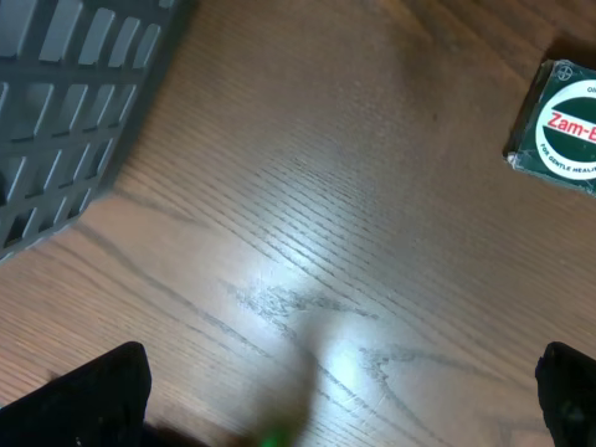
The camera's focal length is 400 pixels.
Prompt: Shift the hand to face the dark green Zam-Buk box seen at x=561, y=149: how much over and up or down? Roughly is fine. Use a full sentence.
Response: For the TCP to aim directly at the dark green Zam-Buk box, the required in-plane correction is 13 cm to the right and 1 cm up.

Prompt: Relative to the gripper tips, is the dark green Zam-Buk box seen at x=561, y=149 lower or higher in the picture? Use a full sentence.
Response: The dark green Zam-Buk box seen at x=561, y=149 is higher in the picture.

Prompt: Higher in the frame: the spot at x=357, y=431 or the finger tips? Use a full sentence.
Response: In the frame, the finger tips appear higher than the spot at x=357, y=431.

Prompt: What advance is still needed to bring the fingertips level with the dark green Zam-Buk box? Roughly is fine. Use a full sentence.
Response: Along the tool axis, the dark green Zam-Buk box sits beyond the tool tip by 16 cm.

